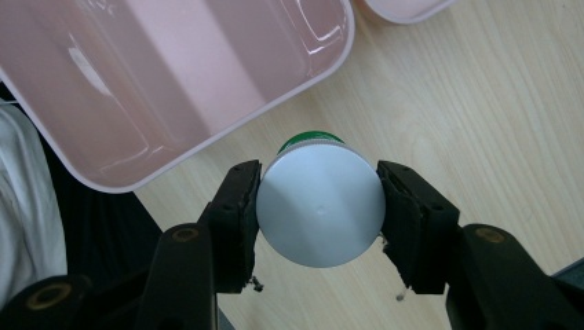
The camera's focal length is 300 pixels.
est. distance the surface at 197,235 to the surface at 205,193	22.2 cm
larger camera distance the surface at 197,235 or the surface at 500,219	the surface at 500,219
the surface at 142,281 z distance from camera	6.4 cm
the surface at 322,249/the surface at 541,65 closer to camera	the surface at 322,249
the surface at 142,281 to the surface at 128,198 straight line	31.5 cm
Euclidean the surface at 541,65–the surface at 500,219	15.4 cm
